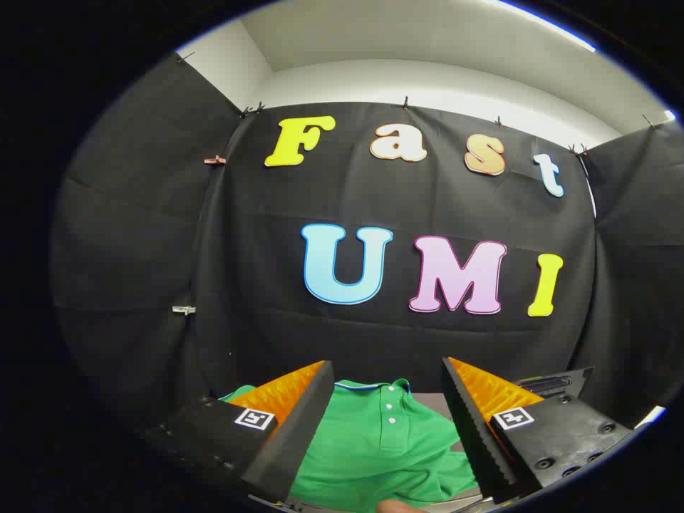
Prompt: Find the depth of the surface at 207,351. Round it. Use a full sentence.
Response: The surface at 207,351 lies at roughly 92 centimetres from the camera.

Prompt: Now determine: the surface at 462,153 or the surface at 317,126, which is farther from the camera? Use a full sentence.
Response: When the surface at 462,153 and the surface at 317,126 are compared by camera distance, the farther is the surface at 317,126.

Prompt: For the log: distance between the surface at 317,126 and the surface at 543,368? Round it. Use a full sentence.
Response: The surface at 543,368 lies at a distance from the surface at 317,126 of about 177 centimetres.

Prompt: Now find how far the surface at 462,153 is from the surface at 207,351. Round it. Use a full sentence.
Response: From the surface at 207,351 to the surface at 462,153 it is 160 centimetres.

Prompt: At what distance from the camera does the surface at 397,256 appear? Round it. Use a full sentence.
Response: Looking through the camera, the surface at 397,256 is about 86 centimetres away.

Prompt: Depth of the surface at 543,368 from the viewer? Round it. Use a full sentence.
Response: As far as I can tell, the surface at 543,368 is 67 centimetres from the camera.

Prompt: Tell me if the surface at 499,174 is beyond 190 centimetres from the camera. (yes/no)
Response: no

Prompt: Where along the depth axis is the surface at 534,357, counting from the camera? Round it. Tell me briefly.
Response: The camera depth at the surface at 534,357 is 69 centimetres.

